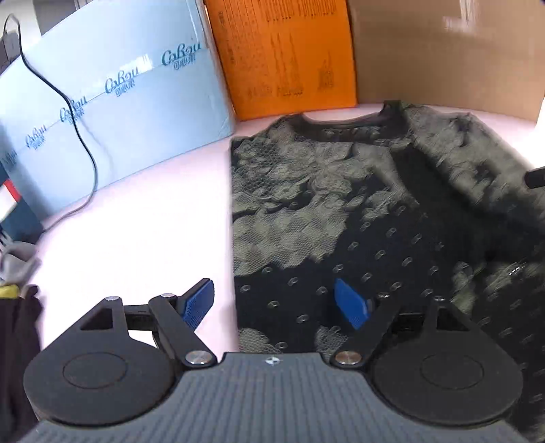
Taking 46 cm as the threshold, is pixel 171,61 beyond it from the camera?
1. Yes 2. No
2.
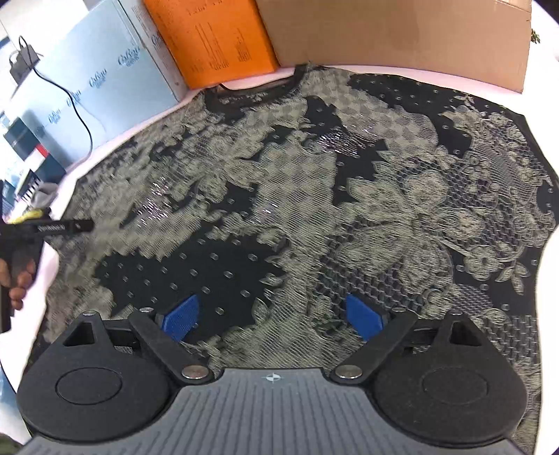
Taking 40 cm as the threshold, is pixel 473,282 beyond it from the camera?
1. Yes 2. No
2.
